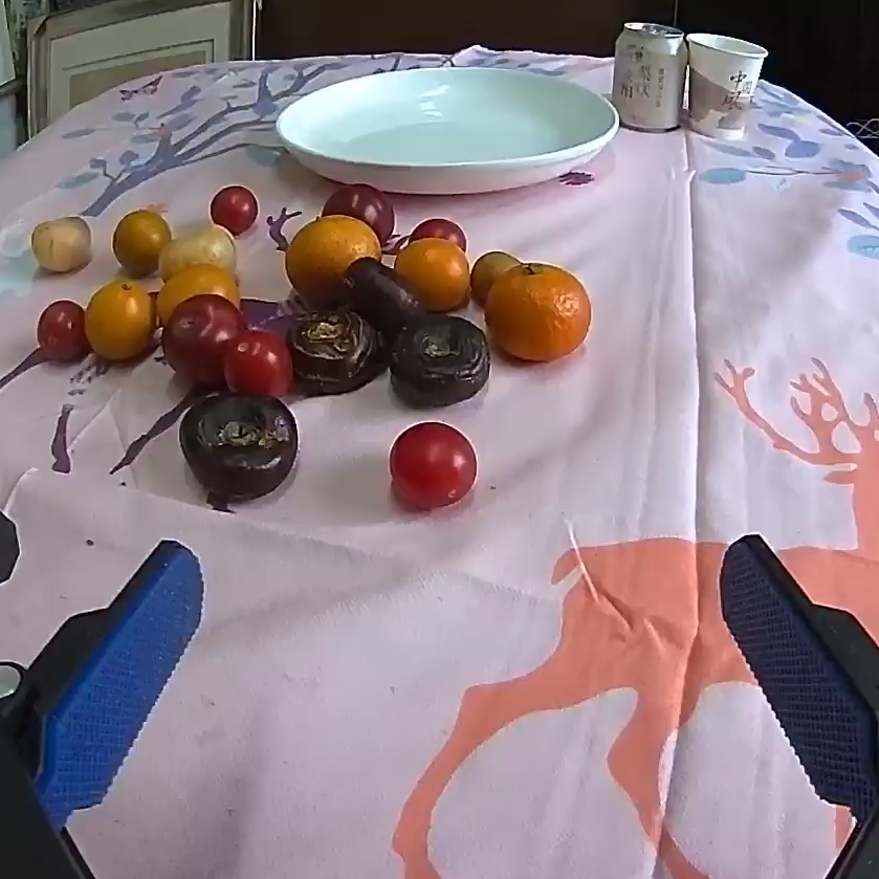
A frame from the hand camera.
Looking from the camera, on which side of the paper cup would you fail to find the small red tomato at (x=435, y=464), right or left? right
The paper cup sits toward which compass direction, west or east, if this photo was taken with the camera level and looking north? east
Were the photo printed and hung upside down on a wall, which of the small red tomato at (x=435, y=464) or the paper cup would be seen nearer the floor? the paper cup
With only the camera's flash lighting them and equally reflective surfaces, which should I tell someone will look brighter, the small red tomato at (x=435, y=464) or the paper cup? the small red tomato
If this image were a map with north pointing down, which of the paper cup or the small red tomato at (x=435, y=464) would lie further north? the small red tomato
